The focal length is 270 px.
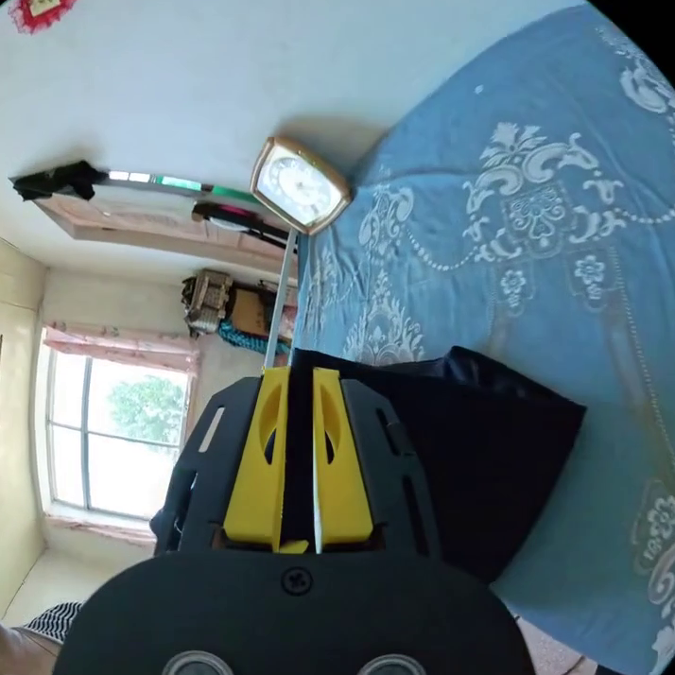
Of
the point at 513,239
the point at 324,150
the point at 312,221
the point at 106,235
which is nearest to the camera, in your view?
the point at 513,239

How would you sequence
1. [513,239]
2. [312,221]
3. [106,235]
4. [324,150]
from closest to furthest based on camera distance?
[513,239], [324,150], [312,221], [106,235]

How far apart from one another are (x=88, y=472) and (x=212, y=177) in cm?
658.0

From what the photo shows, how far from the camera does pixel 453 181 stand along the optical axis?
79.7cm

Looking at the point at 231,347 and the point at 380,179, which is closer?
the point at 380,179

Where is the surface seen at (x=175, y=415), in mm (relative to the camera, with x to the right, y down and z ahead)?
(-3448, 1592, 4824)

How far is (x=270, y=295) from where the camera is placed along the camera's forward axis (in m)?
4.449

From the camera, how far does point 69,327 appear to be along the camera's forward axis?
360.2 centimetres

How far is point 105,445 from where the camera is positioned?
4.049 m

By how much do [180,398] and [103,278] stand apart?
3.013 m

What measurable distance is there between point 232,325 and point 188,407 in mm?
2293

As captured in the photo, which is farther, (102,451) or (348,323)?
(102,451)

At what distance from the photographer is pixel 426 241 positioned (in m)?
0.894

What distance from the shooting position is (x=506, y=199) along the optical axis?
1.992 ft

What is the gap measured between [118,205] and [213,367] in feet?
12.334

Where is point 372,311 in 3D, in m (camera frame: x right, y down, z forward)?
(0.146, -0.111, 1.131)

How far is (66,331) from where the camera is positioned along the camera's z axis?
3550 mm

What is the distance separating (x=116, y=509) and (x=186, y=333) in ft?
15.489

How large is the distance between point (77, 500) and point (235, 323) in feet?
19.599

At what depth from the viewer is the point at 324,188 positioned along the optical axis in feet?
5.101

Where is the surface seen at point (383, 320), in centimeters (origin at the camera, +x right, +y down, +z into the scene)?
(17.9, -7.0, 104.3)

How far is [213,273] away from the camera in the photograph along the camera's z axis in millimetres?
3924

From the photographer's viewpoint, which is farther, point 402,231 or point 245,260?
point 245,260
